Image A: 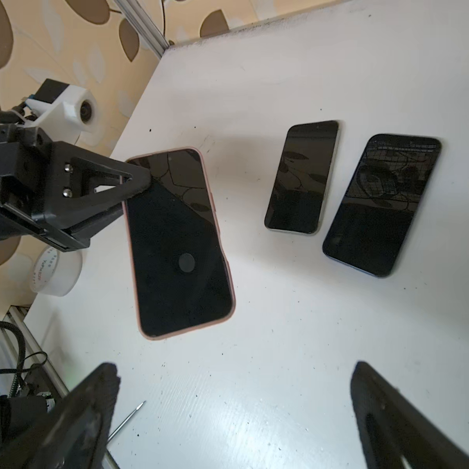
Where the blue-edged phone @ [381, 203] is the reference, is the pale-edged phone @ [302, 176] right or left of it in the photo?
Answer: Left.
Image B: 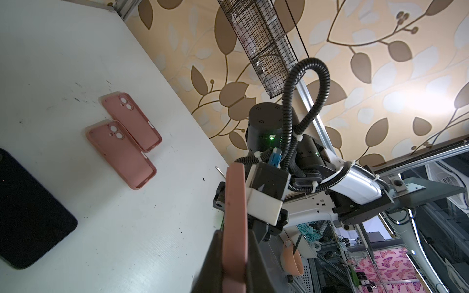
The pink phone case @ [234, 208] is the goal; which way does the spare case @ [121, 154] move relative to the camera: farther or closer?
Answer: Closer.
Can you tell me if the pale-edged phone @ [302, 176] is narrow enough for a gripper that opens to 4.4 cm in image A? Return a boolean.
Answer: False
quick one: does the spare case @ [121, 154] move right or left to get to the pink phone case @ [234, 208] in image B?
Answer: Right.
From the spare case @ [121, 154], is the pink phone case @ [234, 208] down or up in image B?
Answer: Down.
